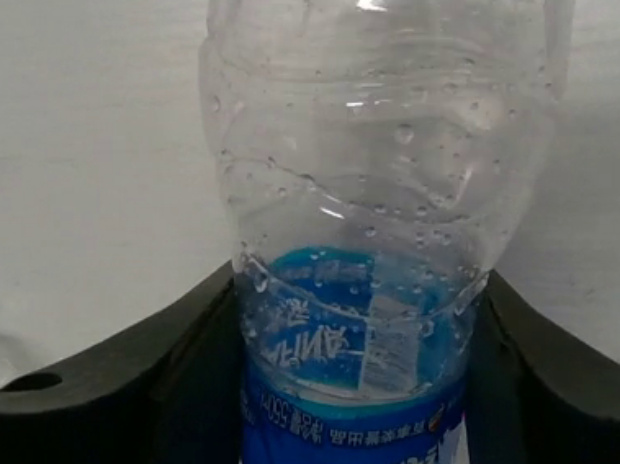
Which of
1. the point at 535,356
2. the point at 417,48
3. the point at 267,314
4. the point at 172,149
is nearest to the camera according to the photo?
the point at 535,356

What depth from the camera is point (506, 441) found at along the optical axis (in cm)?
8.5

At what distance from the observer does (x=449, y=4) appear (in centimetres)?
15.0

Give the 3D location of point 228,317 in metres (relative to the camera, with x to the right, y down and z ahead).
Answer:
(-0.014, 0.015, 0.118)

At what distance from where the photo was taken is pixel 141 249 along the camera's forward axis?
23.1cm

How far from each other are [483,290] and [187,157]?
129 mm

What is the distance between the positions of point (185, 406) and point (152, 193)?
0.457ft

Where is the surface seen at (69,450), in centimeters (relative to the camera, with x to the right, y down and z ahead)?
(-2.2, 2.0, 6.4)

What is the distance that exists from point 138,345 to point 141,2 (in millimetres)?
152

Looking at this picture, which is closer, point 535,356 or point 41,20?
point 535,356

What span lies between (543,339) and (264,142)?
9.4cm

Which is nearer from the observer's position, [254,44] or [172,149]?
[254,44]

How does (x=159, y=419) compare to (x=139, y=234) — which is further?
(x=139, y=234)

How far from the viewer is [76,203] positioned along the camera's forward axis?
0.233 meters

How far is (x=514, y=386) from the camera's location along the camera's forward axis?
0.080m

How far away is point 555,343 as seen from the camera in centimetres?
8.9

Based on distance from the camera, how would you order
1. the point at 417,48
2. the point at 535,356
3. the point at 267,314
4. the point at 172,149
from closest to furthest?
the point at 535,356
the point at 267,314
the point at 417,48
the point at 172,149

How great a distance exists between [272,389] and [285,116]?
2.79 inches

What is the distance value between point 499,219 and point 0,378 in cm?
19.3

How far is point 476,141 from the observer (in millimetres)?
156

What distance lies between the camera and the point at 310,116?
0.157m

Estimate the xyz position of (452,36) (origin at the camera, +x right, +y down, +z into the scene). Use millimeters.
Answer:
(34, -47, 150)

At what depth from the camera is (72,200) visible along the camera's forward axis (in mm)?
233
